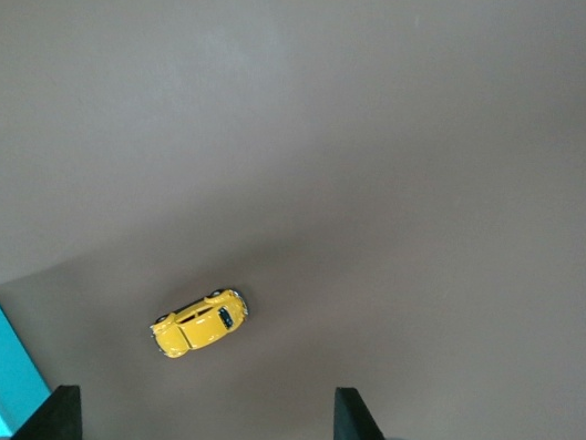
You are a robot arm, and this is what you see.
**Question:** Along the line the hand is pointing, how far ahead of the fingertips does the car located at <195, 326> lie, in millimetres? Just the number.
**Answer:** 282

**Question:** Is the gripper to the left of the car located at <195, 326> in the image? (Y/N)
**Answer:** N

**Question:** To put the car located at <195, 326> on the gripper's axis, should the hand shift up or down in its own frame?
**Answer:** down

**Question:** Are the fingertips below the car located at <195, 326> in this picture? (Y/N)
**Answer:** Y

